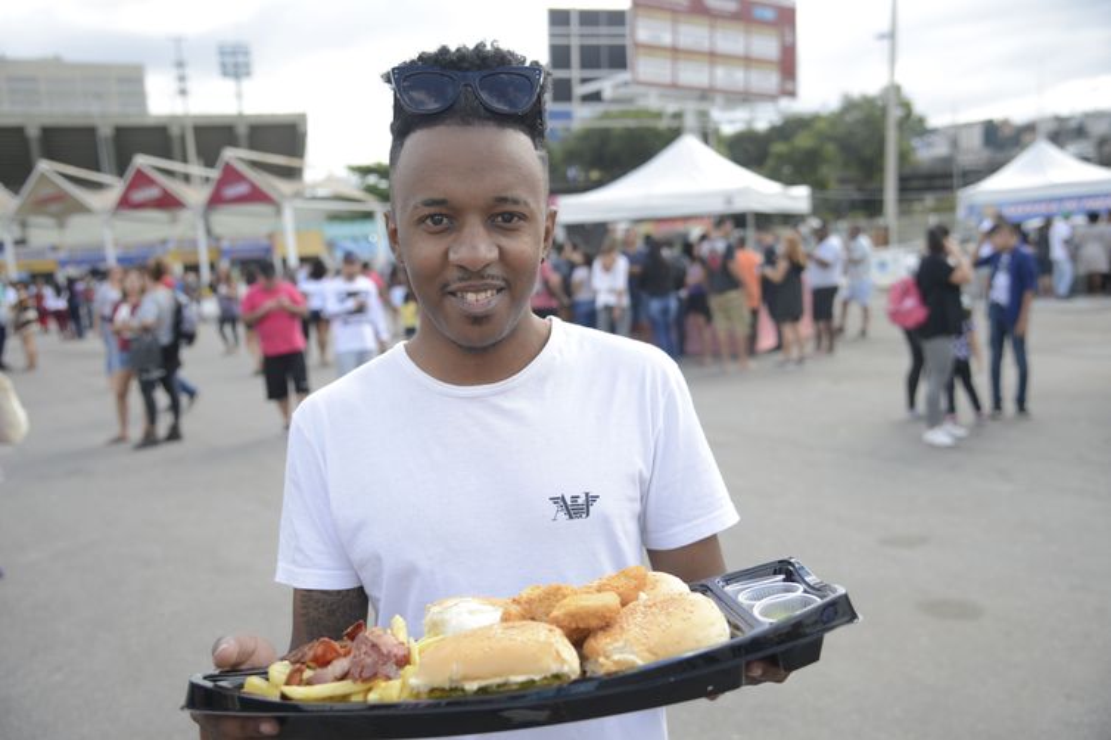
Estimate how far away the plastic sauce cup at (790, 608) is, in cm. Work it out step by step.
Opposite edges: (753, 615), (816, 596)
Real span ≈ 9.6 cm
Span in the image = √((816 - 753)² + (615 - 596)²) = 66 px
Focal length ≈ 870 px
Depth = focal length · real span / span in the image = 870 · 9.6 / 66 = 126.5 cm
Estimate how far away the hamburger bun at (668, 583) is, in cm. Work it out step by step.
Opposite edges: (640, 594), (689, 586)
Real span ≈ 7.8 cm
Span in the image = √((689 - 640)² + (594 - 586)²) = 50 px
Depth = focal length · real span / span in the image = 870 · 7.8 / 50 = 135.7 cm
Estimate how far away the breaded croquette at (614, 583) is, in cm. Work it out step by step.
Opposite edges: (592, 590), (646, 567)
Real span ≈ 9.1 cm
Span in the image = √((646 - 592)² + (590 - 567)²) = 59 px
Depth = focal length · real span / span in the image = 870 · 9.1 / 59 = 134.2 cm
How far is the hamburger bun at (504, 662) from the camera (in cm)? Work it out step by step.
Opposite edges: (410, 669), (578, 652)
Real span ≈ 23.0 cm
Span in the image = √((578 - 410)² + (669 - 652)²) = 169 px
Depth = focal length · real span / span in the image = 870 · 23.0 / 169 = 118.4 cm
